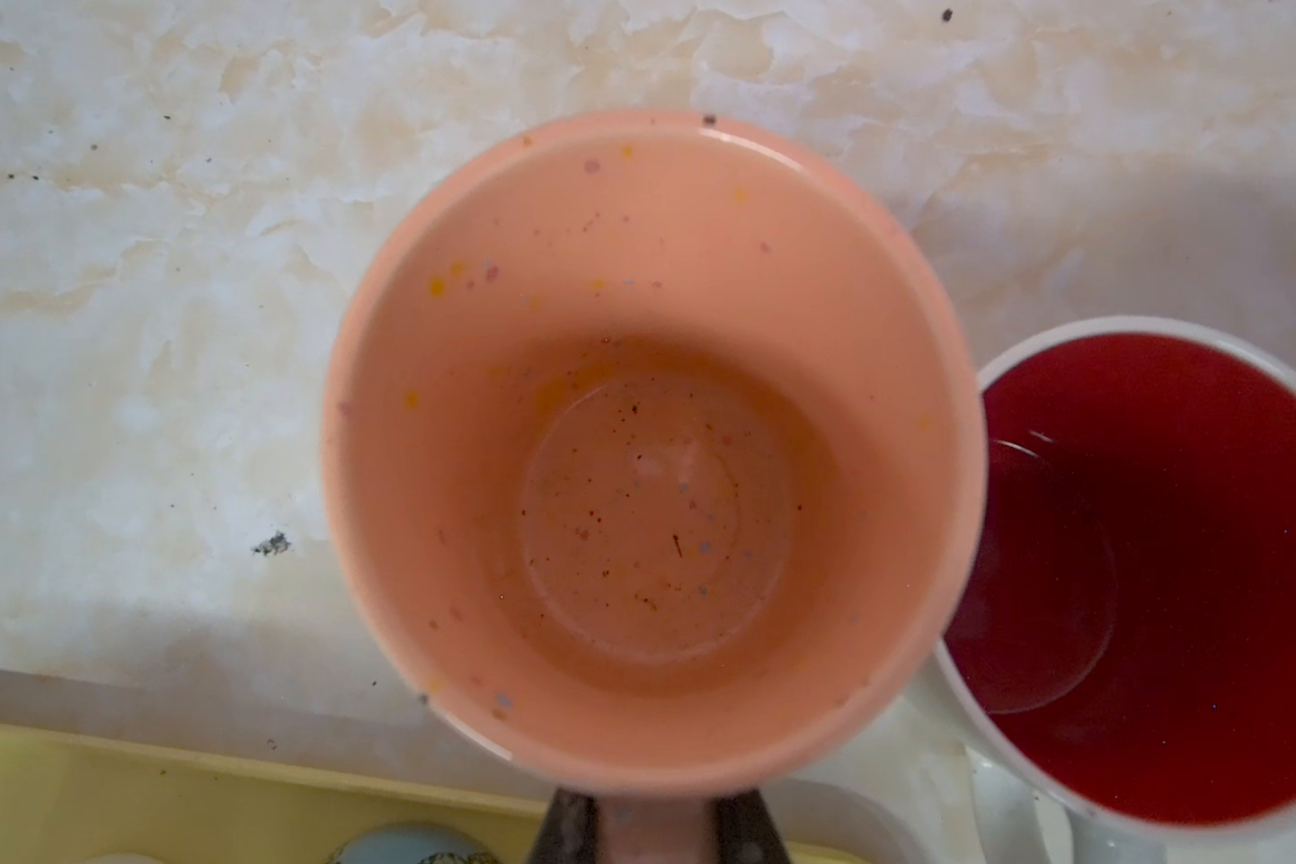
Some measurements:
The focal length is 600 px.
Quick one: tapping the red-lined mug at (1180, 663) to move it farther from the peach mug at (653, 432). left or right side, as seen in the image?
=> Left
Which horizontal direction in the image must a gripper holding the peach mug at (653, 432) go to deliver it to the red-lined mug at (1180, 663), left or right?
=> Right
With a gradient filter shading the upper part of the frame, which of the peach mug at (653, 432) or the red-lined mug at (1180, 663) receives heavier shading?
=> The peach mug
